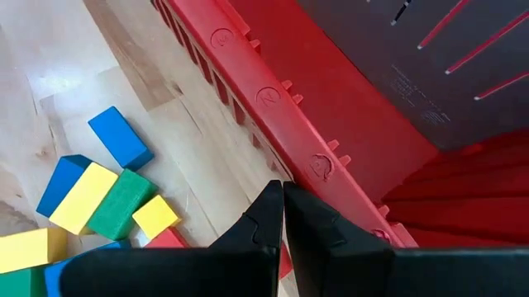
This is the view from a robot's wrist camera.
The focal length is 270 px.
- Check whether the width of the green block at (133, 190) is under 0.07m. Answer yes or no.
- Yes.
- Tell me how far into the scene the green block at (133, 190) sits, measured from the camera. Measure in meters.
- 0.247m.
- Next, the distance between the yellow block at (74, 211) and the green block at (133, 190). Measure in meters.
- 0.051m.
